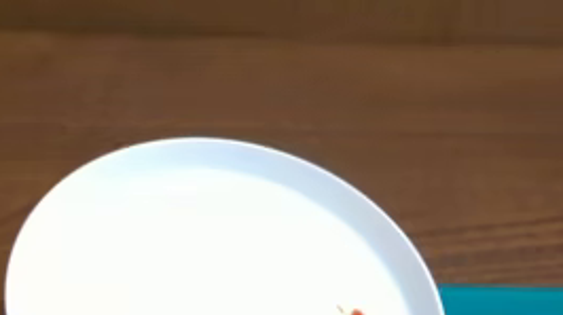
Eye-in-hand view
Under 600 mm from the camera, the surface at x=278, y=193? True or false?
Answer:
true
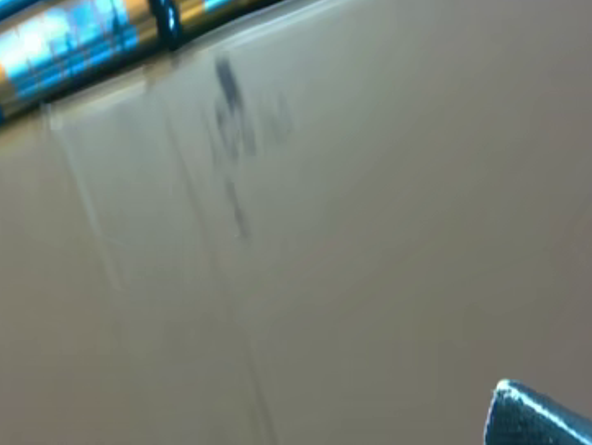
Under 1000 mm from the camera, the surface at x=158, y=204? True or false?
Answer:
true
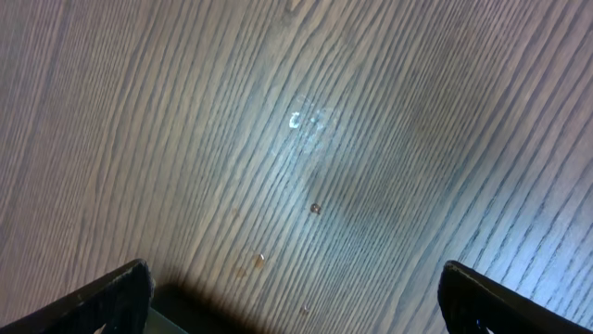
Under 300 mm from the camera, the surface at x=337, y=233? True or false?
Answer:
true
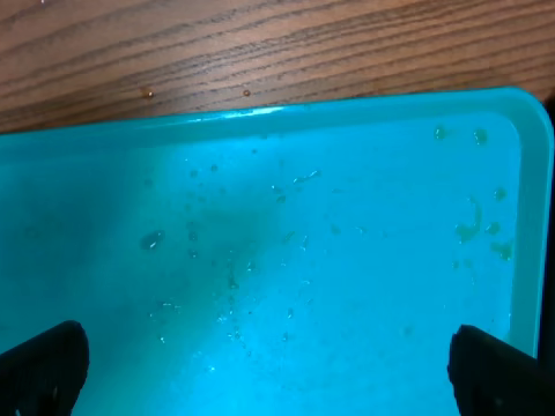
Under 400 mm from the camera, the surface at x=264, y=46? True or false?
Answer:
true
